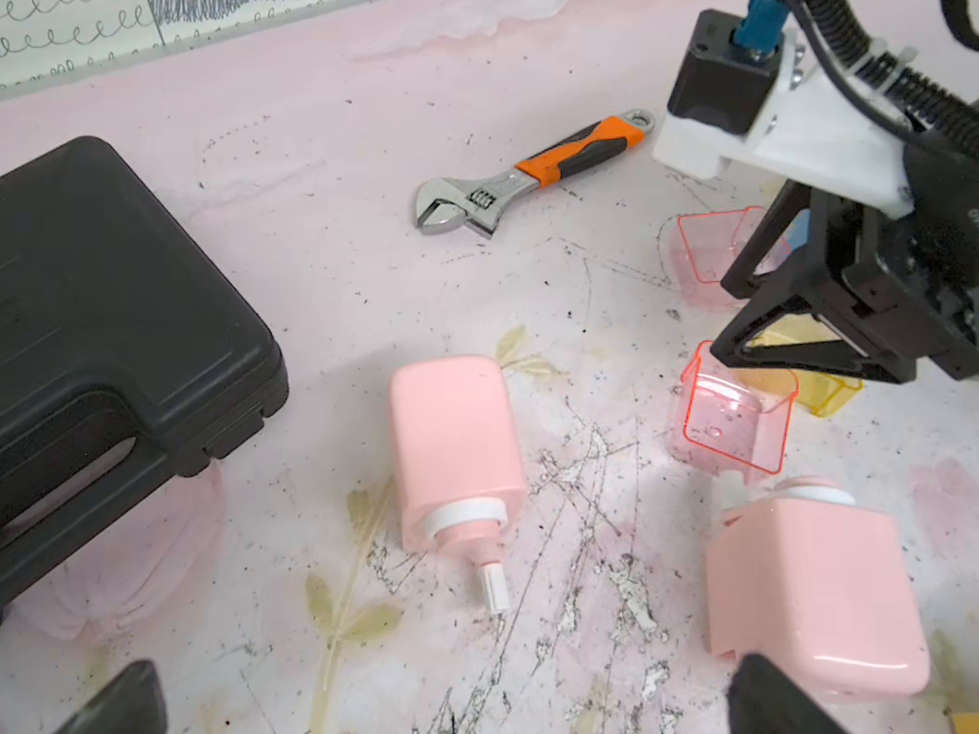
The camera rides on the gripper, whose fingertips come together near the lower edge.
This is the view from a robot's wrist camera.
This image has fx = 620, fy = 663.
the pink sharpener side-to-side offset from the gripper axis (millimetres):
right by 4
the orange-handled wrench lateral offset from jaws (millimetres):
right by 58
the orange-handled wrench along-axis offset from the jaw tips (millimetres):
371
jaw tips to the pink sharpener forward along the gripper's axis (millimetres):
154
